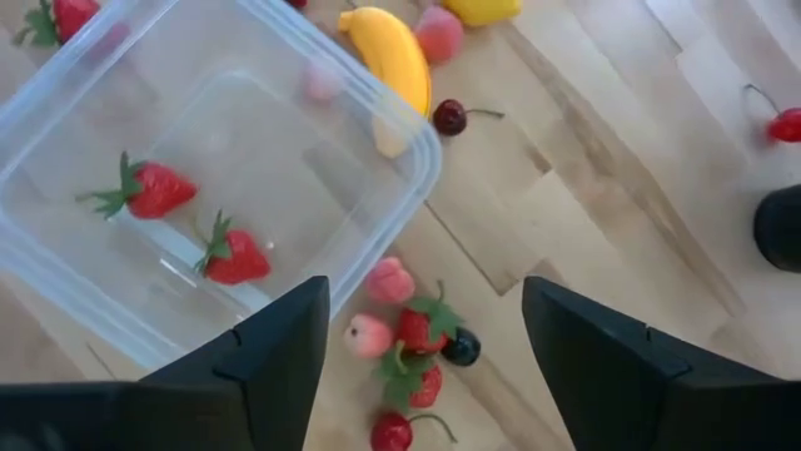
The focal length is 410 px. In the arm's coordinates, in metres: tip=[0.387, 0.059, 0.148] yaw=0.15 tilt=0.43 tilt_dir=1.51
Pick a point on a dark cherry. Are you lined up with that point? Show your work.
Dark cherry: at (452, 118)
Where the gripper would land: (394, 269)
Gap right in the picture: about 0.037 m
Gap up in the picture: about 0.096 m
Picture right, in the arm's axes = (cos(yaw), sin(yaw)) = (cos(0.15), sin(0.15)) = (0.989, 0.149)
Picture up, in the arm's axes = (-sin(yaw), cos(yaw)) = (-0.149, 0.989)
Move = gap right * picture right + gap up * picture up = 0.037 * (0.989, 0.149) + 0.096 * (-0.149, 0.989) = (0.022, 0.100) m
New position = tip + move = (0.387, 0.059) + (0.022, 0.100) = (0.409, 0.159) m
Distance to move = sqrt(0.022^2 + 0.100^2) = 0.102 m
Lined up (within 0.02 m)? 0.102 >= 0.02, so no
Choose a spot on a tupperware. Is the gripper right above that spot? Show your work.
Tupperware: at (200, 188)
Where the gripper would land: (394, 269)
Gap right in the picture: about -0.118 m
Gap up in the picture: about 0.049 m
Picture right, in the arm's axes = (cos(yaw), sin(yaw)) = (cos(0.15), sin(0.15)) = (0.989, 0.149)
Picture up, in the arm's axes = (-sin(yaw), cos(yaw)) = (-0.149, 0.989)
Move = gap right * picture right + gap up * picture up = -0.118 * (0.989, 0.149) + 0.049 * (-0.149, 0.989) = (-0.124, 0.031) m
New position = tip + move = (0.387, 0.059) + (-0.124, 0.031) = (0.263, 0.090) m
Distance to move = sqrt((-0.124)^2 + 0.031^2) = 0.128 m
Lined up (within 0.02 m)? 0.128 >= 0.02, so no
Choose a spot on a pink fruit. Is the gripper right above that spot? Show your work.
Pink fruit: at (437, 33)
Where the gripper would land: (394, 269)
Gap right in the picture: about 0.026 m
Gap up in the picture: about 0.148 m
Picture right, in the arm's axes = (cos(yaw), sin(yaw)) = (cos(0.15), sin(0.15)) = (0.989, 0.149)
Picture up, in the arm's axes = (-sin(yaw), cos(yaw)) = (-0.149, 0.989)
Move = gap right * picture right + gap up * picture up = 0.026 * (0.989, 0.149) + 0.148 * (-0.149, 0.989) = (0.004, 0.150) m
New position = tip + move = (0.387, 0.059) + (0.004, 0.150) = (0.391, 0.209) m
Distance to move = sqrt(0.004^2 + 0.150^2) = 0.150 m
Lined up (within 0.02 m)? 0.150 >= 0.02, so no
